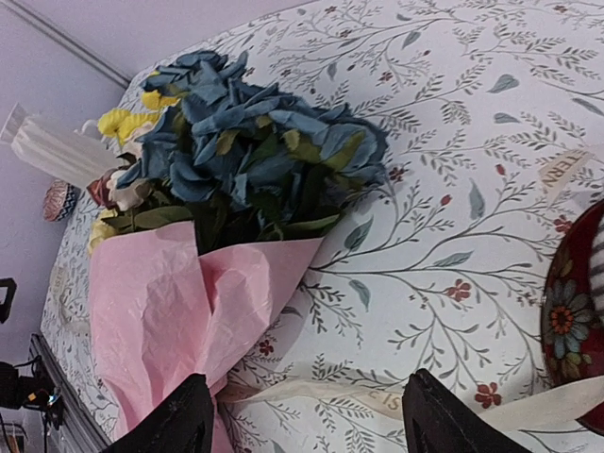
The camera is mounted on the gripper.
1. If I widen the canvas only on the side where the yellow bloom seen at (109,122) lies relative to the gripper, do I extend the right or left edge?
Left.
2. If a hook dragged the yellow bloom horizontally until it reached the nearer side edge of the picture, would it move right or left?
Left.
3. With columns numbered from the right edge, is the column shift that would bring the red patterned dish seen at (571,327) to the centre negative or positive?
Positive.
